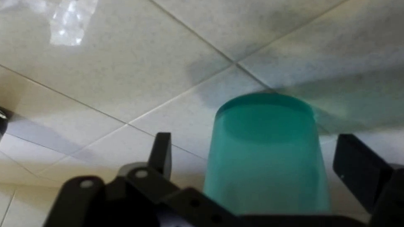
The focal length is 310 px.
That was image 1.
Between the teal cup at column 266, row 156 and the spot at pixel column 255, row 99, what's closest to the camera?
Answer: the teal cup at column 266, row 156
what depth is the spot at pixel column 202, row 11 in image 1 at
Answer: approx. 13.2 cm
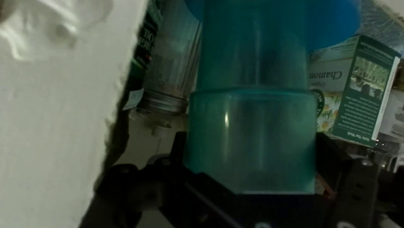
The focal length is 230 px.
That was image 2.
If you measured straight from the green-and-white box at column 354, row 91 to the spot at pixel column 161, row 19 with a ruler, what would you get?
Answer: approx. 20.9 cm
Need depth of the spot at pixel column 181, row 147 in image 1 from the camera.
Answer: approx. 25.8 cm
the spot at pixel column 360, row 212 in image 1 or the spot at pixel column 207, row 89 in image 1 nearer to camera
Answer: the spot at pixel column 207, row 89 in image 1
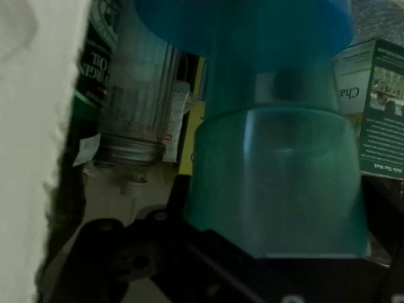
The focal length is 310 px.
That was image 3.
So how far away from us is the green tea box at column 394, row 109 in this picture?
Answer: approx. 25.7 cm
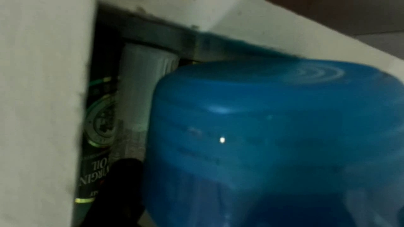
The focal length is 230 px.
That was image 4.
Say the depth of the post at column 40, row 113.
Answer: approx. 5.8 cm
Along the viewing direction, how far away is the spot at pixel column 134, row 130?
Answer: approx. 19.4 cm
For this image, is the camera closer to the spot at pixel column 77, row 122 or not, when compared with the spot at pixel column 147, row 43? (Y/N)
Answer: Y
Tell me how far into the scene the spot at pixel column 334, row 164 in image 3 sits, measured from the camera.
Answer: approx. 12.8 cm
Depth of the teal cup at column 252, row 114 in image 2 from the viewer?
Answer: approx. 12.9 cm
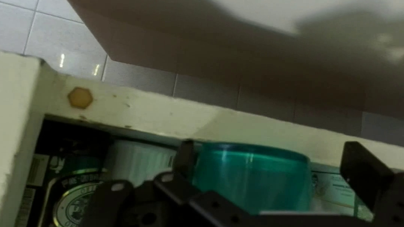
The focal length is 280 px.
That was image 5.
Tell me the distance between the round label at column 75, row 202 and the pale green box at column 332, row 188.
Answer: approx. 21.3 cm
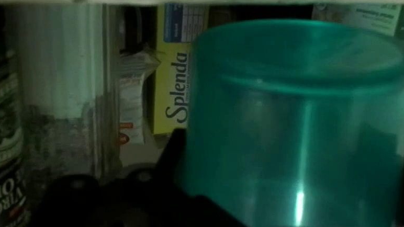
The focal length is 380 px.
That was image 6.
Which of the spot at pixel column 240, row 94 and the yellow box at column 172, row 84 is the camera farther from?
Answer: the yellow box at column 172, row 84
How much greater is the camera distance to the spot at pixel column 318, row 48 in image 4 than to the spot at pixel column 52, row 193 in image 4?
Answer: approx. 7.0 cm
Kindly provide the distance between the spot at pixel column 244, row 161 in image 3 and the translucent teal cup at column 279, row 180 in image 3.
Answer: approx. 1.6 cm
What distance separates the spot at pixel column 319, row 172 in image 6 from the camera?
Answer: approx. 11.7 cm
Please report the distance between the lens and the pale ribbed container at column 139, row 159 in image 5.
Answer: approx. 23.1 cm
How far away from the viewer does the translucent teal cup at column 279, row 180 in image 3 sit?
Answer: approx. 12.4 cm
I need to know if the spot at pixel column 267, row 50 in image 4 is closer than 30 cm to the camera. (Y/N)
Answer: Y
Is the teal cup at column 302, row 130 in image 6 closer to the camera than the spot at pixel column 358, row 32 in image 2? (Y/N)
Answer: Y
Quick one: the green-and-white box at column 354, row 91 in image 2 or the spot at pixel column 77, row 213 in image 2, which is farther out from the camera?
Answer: the green-and-white box at column 354, row 91 in image 2
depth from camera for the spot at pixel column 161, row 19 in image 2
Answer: approx. 17.7 cm
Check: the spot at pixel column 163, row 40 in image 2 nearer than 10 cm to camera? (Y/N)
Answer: N
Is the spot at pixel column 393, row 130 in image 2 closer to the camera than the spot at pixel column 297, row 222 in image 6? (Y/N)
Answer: N
